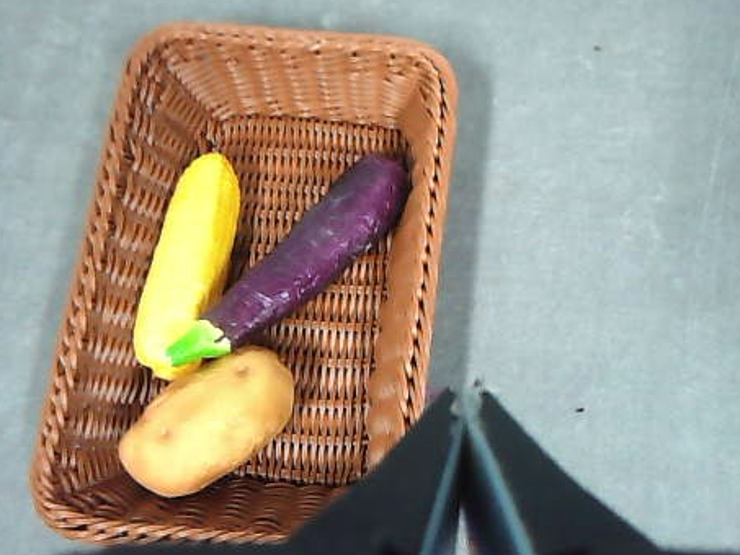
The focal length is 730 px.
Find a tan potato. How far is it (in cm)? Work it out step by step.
Location: (208, 423)
Opposite edges: (173, 380), (244, 463)
Span in pixels = sqrt((244 - 173)^2 + (463 - 380)^2) = 109 px
Real span: about 5.6 cm
Depth = focal length * real span / span in pixels = 730 * 5.6 / 109 = 37.5 cm
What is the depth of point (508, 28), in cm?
50.8
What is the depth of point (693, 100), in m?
0.497
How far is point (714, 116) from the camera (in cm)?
49.5
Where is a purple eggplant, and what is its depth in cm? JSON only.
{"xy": [306, 257], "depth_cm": 40.2}
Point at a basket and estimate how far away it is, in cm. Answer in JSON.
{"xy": [412, 168], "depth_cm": 44.5}
